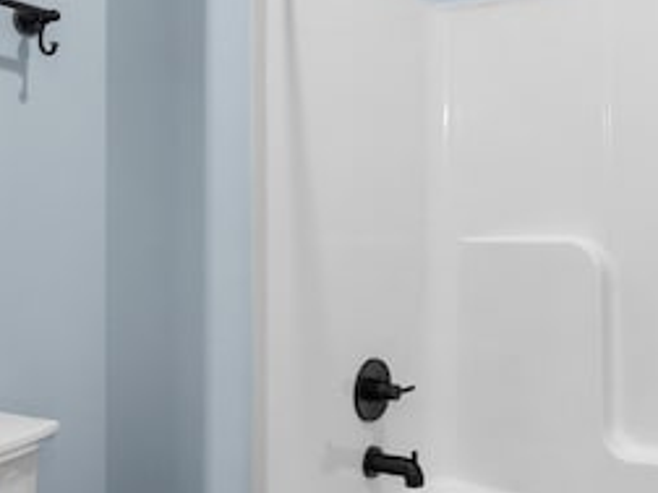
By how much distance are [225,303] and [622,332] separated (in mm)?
1031

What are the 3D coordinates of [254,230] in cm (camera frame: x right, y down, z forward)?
(-15, -4, 177)

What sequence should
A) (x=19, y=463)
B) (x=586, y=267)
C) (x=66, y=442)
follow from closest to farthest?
(x=19, y=463) → (x=66, y=442) → (x=586, y=267)

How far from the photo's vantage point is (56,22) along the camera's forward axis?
1652 mm

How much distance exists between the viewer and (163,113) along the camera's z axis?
1.76 metres

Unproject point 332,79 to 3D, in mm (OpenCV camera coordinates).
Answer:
(21, -413, 1931)

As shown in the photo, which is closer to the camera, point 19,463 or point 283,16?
point 19,463

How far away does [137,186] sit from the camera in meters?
1.76

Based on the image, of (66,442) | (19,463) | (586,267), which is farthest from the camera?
(586,267)

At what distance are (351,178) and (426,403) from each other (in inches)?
28.4

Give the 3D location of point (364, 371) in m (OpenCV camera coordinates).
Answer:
(0.10, 0.32, 2.02)

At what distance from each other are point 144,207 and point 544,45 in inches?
45.0

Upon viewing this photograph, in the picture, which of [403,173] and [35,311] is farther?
[403,173]

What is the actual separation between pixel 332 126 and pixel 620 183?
770mm

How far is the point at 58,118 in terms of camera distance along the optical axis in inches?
65.8

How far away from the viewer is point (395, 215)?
214 centimetres

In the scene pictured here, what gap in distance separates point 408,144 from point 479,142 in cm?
21

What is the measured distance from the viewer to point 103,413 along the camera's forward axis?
175cm

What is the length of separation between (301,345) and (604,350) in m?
0.80

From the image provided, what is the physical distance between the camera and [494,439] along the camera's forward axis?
7.08ft

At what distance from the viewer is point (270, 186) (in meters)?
1.77

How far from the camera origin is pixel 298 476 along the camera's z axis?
181cm
